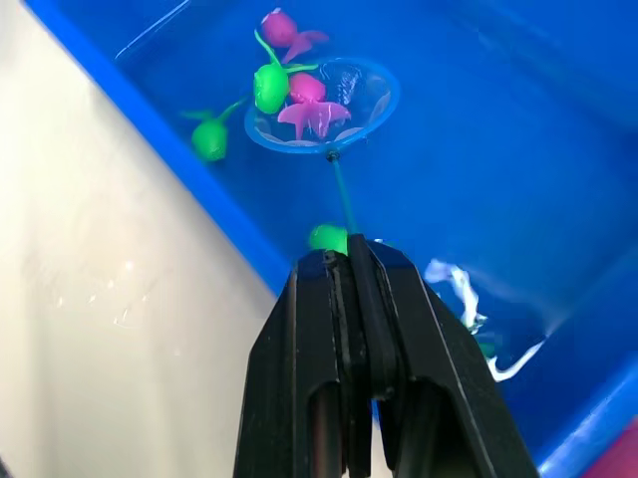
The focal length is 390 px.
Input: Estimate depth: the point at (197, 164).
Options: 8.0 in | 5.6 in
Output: 5.6 in
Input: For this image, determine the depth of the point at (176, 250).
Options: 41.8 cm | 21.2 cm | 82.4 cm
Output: 21.2 cm
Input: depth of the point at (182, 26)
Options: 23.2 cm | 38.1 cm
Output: 23.2 cm
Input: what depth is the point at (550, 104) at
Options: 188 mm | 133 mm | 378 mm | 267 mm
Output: 188 mm
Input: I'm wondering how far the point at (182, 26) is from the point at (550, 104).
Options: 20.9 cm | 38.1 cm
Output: 20.9 cm
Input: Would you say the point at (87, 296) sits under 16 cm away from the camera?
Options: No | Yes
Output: No
